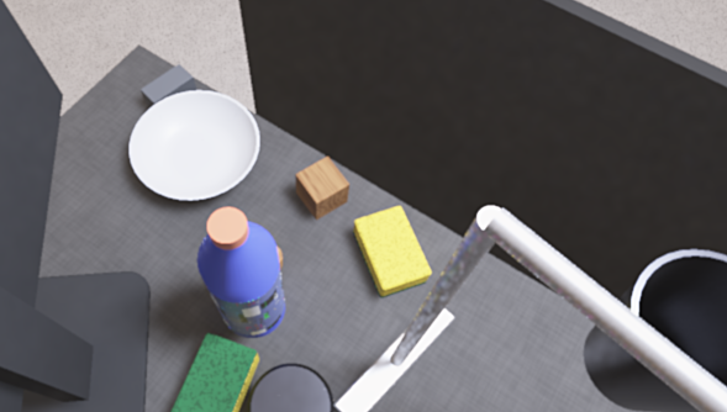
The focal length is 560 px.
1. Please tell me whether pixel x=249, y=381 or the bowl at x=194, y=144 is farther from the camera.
The bowl at x=194, y=144.
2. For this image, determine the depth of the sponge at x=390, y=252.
Approx. 24.4 in.
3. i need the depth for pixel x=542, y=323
Approx. 24.9 in.
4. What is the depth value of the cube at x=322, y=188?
Approx. 25.0 in.
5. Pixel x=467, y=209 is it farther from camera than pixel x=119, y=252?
Yes.
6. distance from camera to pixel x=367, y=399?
Approx. 22.3 in.
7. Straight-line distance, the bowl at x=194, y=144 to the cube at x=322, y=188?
Approx. 7.3 in.
